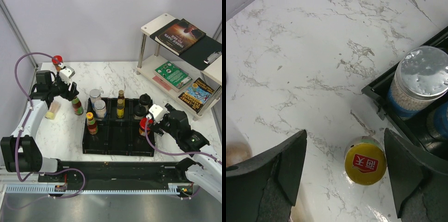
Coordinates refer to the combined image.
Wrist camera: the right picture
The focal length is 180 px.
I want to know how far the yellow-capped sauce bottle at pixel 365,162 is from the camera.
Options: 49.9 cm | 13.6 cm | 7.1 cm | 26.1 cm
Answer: 13.6 cm
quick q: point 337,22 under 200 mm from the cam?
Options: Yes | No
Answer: No
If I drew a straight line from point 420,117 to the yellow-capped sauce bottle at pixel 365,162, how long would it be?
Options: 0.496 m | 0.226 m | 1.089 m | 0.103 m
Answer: 0.226 m
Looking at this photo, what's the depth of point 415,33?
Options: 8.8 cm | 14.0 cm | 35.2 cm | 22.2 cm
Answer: 35.2 cm
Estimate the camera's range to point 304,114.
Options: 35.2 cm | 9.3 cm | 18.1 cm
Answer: 35.2 cm
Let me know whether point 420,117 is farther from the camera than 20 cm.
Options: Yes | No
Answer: Yes
